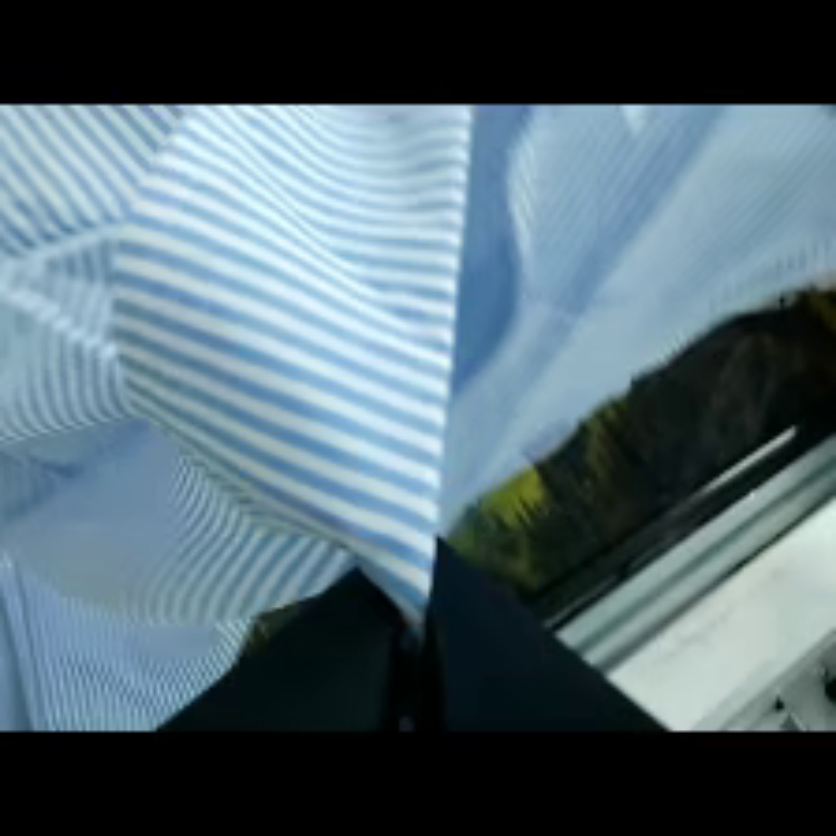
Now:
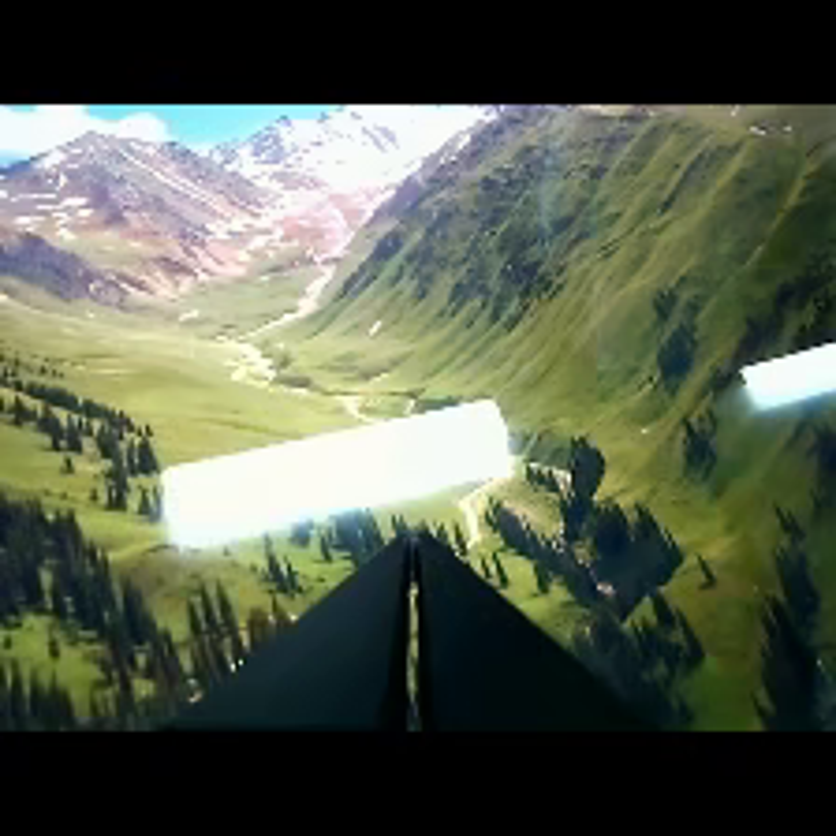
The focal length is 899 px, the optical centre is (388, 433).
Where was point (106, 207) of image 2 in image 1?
out of view
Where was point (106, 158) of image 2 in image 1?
out of view
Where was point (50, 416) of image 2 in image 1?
out of view
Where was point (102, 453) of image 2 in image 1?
out of view
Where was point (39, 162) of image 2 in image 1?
out of view
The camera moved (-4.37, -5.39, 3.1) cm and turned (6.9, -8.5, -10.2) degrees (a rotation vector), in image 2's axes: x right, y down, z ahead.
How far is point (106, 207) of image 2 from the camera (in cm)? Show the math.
Match in image 1: out of view, so can't triangulate
Depth ≈ 61.4 cm
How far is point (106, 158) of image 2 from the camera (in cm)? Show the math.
Match in image 1: out of view, so can't triangulate
Depth ≈ 63.2 cm
